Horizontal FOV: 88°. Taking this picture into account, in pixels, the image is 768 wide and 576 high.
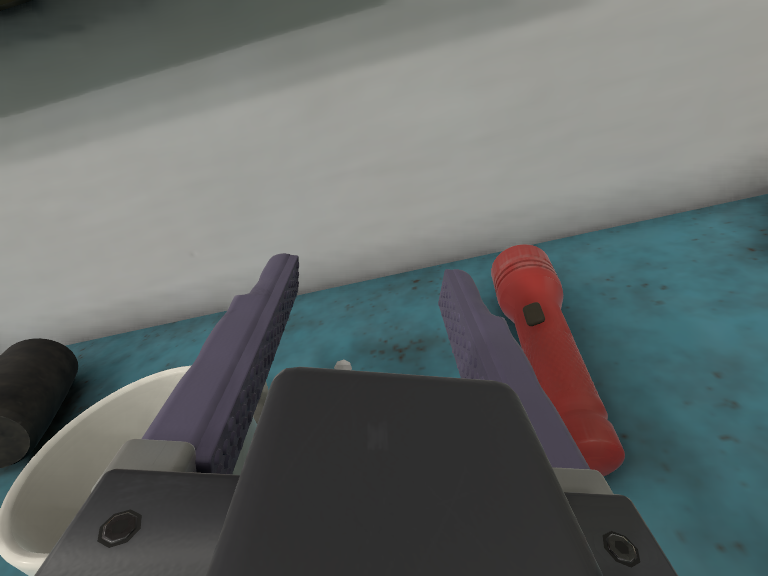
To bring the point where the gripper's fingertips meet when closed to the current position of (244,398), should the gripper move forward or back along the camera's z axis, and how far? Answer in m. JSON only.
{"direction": "back", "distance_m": 0.077}

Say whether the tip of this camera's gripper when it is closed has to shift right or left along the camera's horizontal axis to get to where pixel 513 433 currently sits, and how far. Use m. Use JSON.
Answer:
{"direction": "right", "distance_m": 0.020}

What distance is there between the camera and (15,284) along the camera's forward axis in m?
0.41

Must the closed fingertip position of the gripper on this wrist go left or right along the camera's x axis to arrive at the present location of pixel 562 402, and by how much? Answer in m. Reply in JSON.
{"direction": "right", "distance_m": 0.091}

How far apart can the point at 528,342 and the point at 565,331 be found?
0.071 feet

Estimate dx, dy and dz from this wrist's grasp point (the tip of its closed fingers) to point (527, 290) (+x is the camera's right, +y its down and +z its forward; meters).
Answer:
(0.099, 0.005, 0.092)

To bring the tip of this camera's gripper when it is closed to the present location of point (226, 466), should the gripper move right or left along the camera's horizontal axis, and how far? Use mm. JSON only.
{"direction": "left", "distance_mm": 27}

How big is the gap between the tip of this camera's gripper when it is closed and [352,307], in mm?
201

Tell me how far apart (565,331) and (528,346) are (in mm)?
23

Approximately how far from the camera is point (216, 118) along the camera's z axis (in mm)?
331

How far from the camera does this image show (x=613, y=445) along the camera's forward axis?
0.564 ft

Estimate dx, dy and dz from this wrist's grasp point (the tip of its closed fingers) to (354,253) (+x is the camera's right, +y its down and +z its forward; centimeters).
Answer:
(-2.4, -3.1, 22.6)

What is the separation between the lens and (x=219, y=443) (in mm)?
78

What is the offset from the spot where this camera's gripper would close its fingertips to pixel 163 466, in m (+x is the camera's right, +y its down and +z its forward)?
(-0.032, 0.034, -0.101)

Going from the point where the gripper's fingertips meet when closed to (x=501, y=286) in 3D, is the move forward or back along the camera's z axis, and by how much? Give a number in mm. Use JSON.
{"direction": "forward", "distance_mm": 111}

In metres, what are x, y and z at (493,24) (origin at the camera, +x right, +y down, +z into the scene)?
(0.082, -0.198, 0.299)

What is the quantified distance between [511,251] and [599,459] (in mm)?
158

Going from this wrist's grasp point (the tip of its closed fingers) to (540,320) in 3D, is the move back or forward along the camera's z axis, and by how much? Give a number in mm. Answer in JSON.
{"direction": "forward", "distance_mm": 67}

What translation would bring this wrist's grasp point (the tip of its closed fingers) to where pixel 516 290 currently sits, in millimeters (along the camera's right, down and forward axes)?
(94, 5, 97)

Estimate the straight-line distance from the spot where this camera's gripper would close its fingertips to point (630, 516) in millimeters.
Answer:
122
